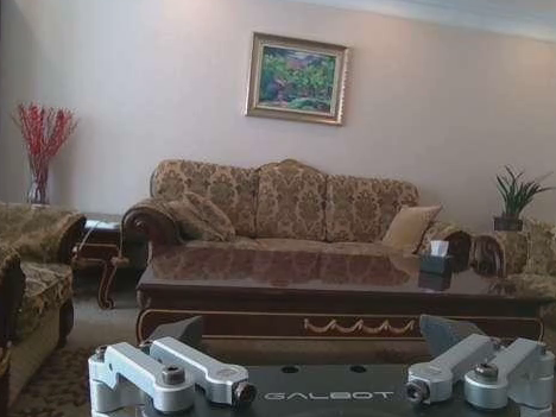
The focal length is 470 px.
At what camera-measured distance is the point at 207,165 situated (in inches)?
138.62

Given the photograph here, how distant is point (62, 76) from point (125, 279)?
1591 millimetres

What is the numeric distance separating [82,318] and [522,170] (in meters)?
3.836

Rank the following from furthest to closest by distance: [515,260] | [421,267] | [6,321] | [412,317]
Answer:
[515,260] > [421,267] > [412,317] > [6,321]

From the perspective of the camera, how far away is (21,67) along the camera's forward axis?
137.13 inches

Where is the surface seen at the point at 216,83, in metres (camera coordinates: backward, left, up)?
(-3.728, 0.483, 0.985)

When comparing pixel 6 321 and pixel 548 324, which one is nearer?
pixel 6 321

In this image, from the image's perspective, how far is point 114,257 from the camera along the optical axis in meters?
2.870

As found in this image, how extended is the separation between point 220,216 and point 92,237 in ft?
2.601

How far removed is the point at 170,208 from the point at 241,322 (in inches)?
53.86

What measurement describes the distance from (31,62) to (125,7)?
80.1 centimetres

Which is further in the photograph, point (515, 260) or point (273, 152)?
point (273, 152)

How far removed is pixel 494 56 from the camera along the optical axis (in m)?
4.109

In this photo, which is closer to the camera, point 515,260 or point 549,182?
point 515,260

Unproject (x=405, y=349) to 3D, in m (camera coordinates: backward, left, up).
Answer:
(-2.545, -0.704, -0.781)

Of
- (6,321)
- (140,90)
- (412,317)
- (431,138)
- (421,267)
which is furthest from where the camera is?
(431,138)

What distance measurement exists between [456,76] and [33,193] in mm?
3539

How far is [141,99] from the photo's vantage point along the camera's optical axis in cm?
364.2

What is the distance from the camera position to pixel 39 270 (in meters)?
1.936

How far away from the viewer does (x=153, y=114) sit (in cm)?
366.8

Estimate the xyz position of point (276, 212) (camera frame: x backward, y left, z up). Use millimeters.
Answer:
(-3557, 13, -29)

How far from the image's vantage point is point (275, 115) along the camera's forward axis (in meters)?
3.824

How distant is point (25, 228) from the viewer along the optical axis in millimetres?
2159
